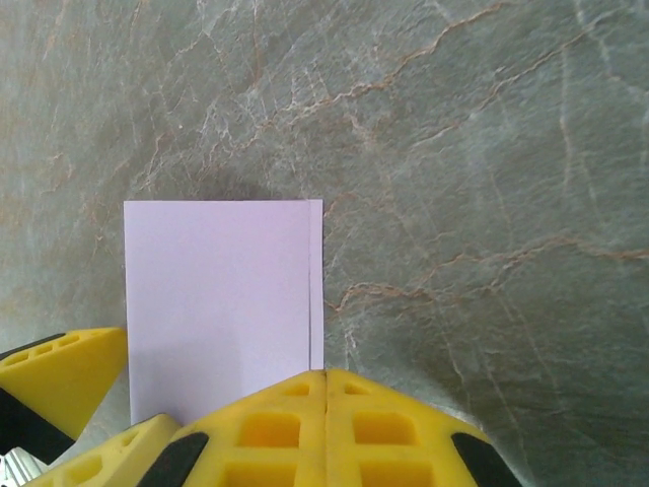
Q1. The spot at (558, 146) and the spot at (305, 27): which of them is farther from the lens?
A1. spot at (305, 27)

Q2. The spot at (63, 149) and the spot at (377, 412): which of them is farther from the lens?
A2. spot at (63, 149)

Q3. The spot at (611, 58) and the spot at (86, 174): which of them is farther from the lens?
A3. spot at (86, 174)

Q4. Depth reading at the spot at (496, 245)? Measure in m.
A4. 0.085

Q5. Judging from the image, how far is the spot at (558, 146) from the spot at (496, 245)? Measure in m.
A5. 0.023

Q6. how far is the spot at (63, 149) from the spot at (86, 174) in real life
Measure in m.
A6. 0.054

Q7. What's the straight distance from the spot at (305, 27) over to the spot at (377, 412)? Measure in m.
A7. 0.107

